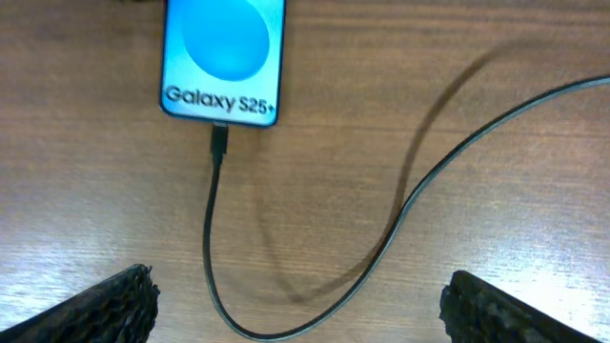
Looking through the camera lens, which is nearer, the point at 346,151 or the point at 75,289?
the point at 346,151

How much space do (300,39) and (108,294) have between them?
0.638ft

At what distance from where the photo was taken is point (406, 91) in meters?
0.209

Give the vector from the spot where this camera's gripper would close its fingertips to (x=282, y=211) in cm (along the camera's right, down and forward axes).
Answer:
(-1.4, -0.6, 12.3)

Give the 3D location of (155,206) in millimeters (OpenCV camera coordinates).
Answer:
(-108, 27, 228)

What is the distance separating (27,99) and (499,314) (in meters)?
0.325

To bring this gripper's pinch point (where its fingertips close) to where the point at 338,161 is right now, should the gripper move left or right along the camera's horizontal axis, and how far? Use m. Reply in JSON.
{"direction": "right", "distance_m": 0.025}

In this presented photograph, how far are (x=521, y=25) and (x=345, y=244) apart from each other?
187mm

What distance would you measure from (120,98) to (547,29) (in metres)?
0.302

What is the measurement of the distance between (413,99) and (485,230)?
99 millimetres

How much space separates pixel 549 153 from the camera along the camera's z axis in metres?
0.199

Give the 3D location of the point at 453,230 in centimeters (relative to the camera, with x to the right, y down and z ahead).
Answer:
(10.1, 4.0, 20.5)

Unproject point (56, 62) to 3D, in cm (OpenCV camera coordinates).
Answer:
(-19.1, -8.4, 23.9)

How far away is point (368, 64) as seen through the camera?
0.697 ft

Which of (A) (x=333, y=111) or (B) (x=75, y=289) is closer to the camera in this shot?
(A) (x=333, y=111)

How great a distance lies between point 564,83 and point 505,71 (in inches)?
1.46

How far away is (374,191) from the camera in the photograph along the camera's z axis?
0.693 feet

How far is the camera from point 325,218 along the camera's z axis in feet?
0.704

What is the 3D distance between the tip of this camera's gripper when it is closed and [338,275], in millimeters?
127

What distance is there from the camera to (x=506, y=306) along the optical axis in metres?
0.070

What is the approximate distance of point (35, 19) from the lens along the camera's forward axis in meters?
0.241

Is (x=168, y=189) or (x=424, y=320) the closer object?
(x=424, y=320)

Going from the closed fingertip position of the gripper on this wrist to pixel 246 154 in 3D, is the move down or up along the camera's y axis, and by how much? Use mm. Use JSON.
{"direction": "up", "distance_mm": 46}

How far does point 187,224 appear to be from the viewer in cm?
22.6

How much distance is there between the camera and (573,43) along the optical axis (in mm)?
198
